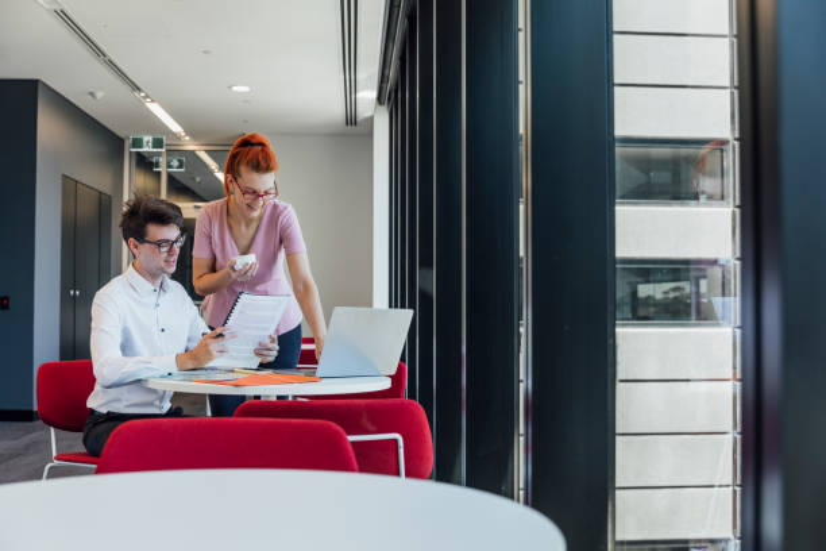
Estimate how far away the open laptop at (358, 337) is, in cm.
240.8
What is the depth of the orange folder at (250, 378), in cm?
221.7
